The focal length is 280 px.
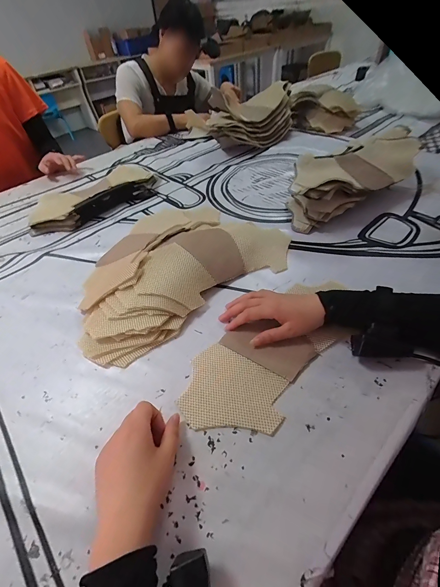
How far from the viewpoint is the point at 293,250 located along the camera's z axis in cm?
56.9

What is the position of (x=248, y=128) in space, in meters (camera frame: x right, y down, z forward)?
(0.092, -0.524, 0.886)

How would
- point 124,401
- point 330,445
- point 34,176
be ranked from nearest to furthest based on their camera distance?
point 330,445 < point 124,401 < point 34,176

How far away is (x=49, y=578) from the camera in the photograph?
268mm

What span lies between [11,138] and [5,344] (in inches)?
36.90

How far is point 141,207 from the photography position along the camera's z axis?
739mm

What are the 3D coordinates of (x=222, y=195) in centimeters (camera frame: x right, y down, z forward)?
(0.8, -26.0, 74.0)

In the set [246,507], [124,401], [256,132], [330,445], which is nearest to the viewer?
[246,507]

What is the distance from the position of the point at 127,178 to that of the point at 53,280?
0.367 meters

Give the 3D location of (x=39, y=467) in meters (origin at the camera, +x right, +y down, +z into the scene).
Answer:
(-0.215, 0.208, 0.332)

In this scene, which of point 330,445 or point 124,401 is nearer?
point 330,445

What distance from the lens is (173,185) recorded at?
31.92 inches

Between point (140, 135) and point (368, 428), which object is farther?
point (140, 135)

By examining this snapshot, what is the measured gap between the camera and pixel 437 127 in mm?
922

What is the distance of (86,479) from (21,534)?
0.237 feet

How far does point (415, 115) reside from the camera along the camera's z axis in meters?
0.899

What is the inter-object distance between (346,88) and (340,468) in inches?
57.03

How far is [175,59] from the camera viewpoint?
3.777 ft

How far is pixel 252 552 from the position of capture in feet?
0.874

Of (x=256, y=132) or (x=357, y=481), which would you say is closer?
(x=357, y=481)

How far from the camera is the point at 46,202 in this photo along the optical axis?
2.289 feet

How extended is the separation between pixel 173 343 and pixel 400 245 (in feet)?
1.573

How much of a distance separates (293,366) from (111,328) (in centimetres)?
28.1
